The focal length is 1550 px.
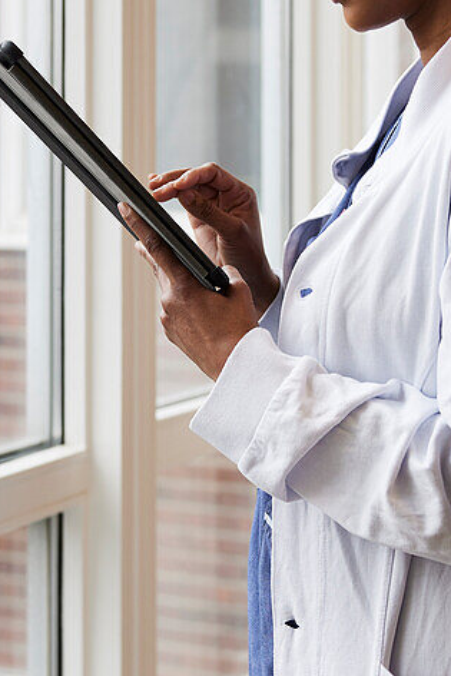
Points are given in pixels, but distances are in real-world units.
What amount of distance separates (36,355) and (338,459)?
1002 mm

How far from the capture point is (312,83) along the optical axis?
300 centimetres

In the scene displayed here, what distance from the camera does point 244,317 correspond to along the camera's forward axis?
1375 millimetres

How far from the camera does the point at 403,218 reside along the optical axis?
1.29 meters

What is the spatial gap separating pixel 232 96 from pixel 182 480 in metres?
0.70

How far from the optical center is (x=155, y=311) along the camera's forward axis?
228 centimetres

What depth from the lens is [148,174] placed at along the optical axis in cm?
223

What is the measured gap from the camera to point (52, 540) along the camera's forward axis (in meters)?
2.21

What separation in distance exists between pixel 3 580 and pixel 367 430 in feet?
3.28

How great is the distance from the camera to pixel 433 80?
1373 mm

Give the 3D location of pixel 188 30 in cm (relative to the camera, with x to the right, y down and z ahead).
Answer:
(-6, -52, 266)

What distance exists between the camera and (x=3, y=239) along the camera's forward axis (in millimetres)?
2135

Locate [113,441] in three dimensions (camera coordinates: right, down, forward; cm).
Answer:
(-16, 15, 221)

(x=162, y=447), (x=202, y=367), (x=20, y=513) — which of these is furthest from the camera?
(x=162, y=447)

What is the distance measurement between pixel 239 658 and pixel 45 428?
790mm

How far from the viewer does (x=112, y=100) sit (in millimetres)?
2161

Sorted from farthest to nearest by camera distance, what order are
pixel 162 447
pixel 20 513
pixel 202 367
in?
pixel 162 447
pixel 20 513
pixel 202 367

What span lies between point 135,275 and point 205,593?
2.51ft

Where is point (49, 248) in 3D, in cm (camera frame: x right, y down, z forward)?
(-25, -13, 221)

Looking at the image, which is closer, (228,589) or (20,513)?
(20,513)

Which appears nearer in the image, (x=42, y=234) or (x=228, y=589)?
(x=42, y=234)

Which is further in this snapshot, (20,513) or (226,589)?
(226,589)

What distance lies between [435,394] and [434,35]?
335 millimetres
